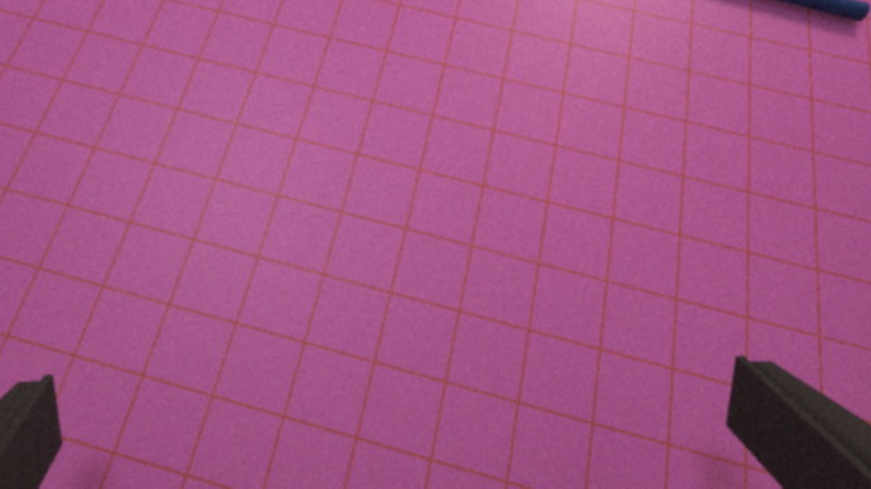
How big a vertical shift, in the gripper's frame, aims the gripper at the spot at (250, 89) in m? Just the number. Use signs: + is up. 0.036
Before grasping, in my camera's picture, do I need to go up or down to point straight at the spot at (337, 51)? up
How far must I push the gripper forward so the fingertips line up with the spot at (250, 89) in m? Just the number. 0.056
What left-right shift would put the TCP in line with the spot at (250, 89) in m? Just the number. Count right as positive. -0.025
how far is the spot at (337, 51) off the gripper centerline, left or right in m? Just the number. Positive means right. -0.007
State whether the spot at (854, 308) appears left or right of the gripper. right
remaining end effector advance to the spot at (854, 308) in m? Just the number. 0.026
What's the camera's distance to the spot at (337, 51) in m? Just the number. 0.148
